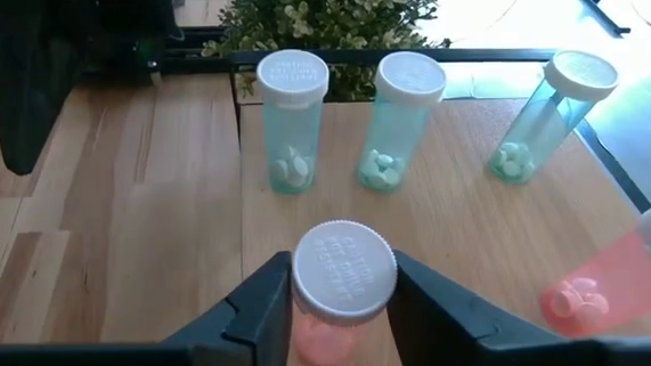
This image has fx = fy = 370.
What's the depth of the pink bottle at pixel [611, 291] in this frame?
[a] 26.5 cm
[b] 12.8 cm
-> b
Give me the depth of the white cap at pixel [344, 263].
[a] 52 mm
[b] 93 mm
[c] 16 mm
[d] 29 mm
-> b
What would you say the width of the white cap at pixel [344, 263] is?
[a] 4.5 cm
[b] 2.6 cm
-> b
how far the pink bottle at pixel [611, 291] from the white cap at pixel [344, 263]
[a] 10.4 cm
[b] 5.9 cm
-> a
